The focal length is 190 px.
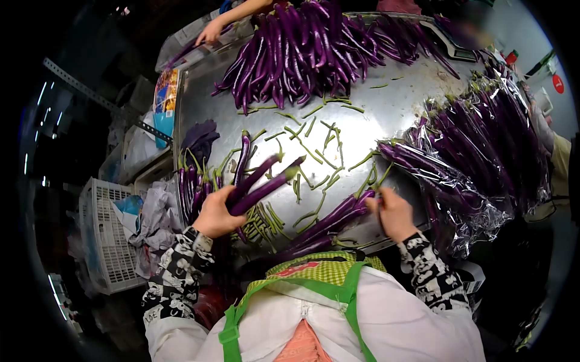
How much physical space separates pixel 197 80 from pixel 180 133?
33.7 centimetres

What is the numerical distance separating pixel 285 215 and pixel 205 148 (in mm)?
391

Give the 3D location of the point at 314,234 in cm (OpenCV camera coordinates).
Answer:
(3.8, 14.6, 49.5)

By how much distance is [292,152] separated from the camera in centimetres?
59.2

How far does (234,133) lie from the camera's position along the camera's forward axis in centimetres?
64.2

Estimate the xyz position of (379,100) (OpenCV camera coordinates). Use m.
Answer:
(0.288, -0.294, 0.586)

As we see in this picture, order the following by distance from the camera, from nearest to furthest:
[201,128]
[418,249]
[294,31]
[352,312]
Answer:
[352,312] < [418,249] < [294,31] < [201,128]

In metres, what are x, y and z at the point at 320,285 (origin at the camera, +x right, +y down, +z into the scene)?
(0.023, 0.123, 0.193)

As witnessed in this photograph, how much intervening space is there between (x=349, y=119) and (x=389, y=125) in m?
0.146

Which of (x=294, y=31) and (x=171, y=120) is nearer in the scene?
(x=294, y=31)

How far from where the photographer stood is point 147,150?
893 millimetres

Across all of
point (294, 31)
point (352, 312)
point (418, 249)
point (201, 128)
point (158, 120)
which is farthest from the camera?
point (158, 120)

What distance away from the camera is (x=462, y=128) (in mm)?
336

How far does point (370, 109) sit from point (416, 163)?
269 millimetres

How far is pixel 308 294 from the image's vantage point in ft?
0.671

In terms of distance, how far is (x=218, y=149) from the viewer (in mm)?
643

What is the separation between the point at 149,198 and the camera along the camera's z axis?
0.656m

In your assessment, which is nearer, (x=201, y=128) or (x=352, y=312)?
(x=352, y=312)

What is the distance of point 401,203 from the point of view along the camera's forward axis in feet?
1.195

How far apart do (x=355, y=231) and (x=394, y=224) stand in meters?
0.189

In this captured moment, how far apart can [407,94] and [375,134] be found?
0.805 ft

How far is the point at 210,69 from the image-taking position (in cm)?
78.8

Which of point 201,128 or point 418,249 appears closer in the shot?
point 418,249
